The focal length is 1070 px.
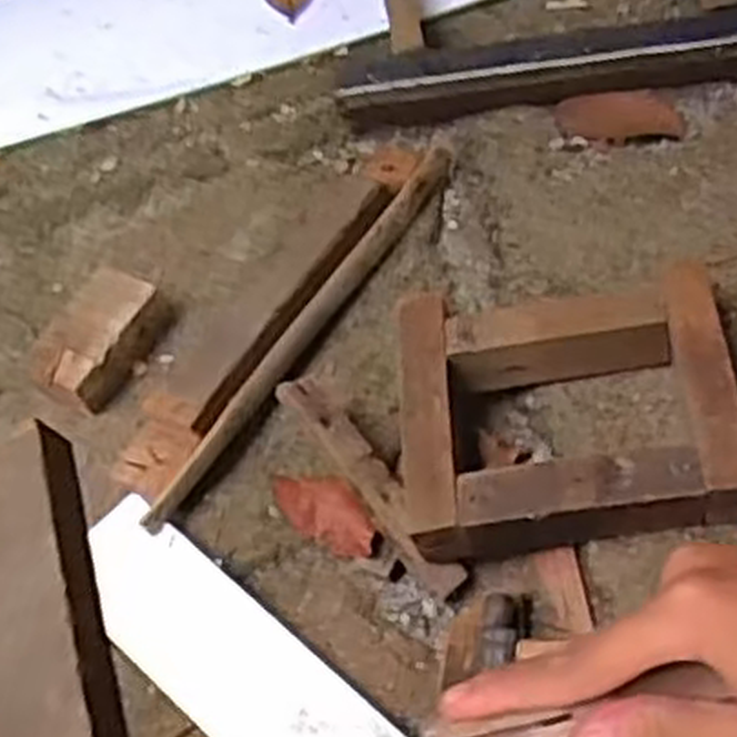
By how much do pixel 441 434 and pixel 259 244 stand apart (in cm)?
33.4

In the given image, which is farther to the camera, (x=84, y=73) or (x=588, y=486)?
(x=84, y=73)

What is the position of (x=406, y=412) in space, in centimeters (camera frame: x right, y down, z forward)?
(3.2, 3.3, 84.8)

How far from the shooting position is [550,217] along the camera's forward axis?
3.199 ft

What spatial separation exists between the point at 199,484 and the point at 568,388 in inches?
12.34

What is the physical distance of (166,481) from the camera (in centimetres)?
90.5

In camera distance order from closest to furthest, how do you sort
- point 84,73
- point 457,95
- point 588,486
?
1. point 588,486
2. point 457,95
3. point 84,73

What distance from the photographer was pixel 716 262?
0.90m

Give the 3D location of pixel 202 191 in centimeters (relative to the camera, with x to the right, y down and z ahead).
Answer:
(-15.8, -17.6, 110.4)

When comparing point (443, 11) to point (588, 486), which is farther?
point (443, 11)

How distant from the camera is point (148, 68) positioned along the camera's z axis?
1.20 metres

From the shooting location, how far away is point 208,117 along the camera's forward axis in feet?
3.79

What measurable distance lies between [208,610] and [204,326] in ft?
0.82

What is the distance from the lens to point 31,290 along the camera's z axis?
42.68 inches

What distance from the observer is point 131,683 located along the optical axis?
33.26 inches

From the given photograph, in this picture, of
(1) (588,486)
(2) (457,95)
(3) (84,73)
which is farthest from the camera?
(3) (84,73)

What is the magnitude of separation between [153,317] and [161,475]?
0.539 feet

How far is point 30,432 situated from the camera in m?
0.49

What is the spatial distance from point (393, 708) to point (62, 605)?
39.8cm

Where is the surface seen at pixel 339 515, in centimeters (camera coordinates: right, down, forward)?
(-2.0, 11.6, 86.9)

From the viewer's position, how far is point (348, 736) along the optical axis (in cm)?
76.3

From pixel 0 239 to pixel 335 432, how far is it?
0.46m

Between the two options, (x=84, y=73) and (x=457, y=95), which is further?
(x=84, y=73)
